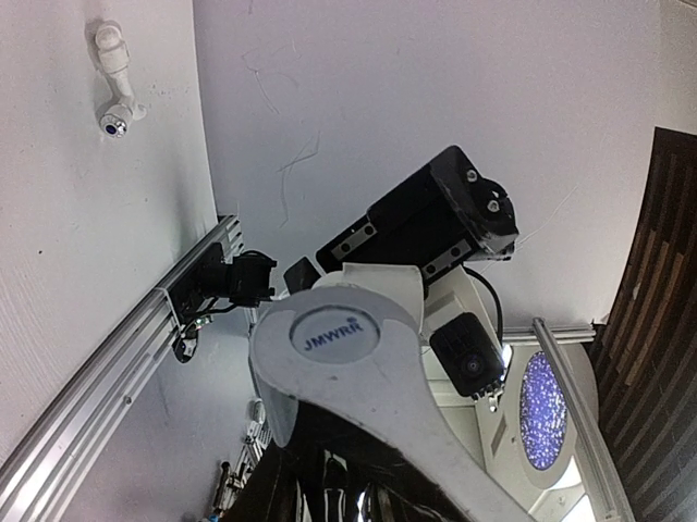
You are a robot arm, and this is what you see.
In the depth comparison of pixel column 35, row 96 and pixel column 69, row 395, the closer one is pixel column 35, row 96.
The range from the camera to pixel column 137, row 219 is 48.3 cm.
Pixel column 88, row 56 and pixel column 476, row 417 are 646.7 cm apart.
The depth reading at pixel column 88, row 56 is 33.9 cm.
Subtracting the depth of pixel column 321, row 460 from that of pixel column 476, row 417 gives 541.4 cm.
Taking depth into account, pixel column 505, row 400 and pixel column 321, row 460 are 487.4 cm apart.
